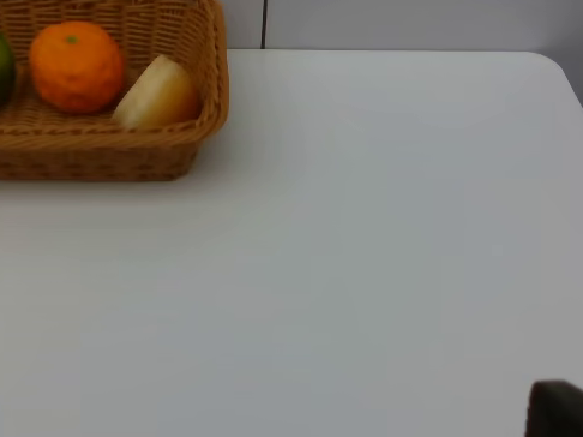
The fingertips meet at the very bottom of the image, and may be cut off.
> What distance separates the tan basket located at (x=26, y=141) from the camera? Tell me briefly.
Somewhere near 47.5 cm.
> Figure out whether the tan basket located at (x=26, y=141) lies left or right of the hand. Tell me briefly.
It's left for the tan basket located at (x=26, y=141).
